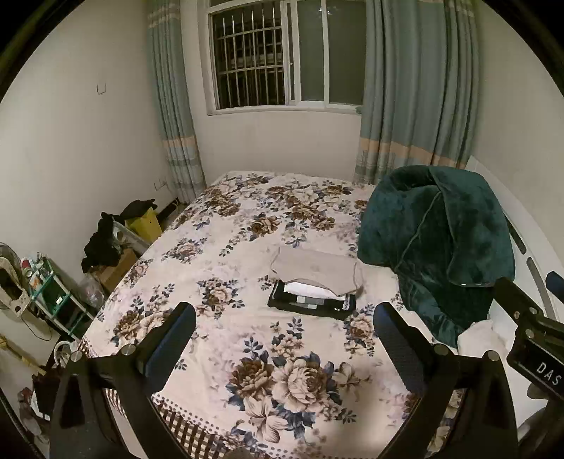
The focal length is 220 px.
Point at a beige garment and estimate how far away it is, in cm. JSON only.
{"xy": [335, 273], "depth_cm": 73.9}
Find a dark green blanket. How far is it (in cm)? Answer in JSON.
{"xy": [433, 224], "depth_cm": 80.2}
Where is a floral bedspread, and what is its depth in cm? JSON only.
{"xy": [275, 383], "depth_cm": 58.2}
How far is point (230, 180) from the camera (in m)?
1.59
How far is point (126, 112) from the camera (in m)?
1.31
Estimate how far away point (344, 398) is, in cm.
53.2
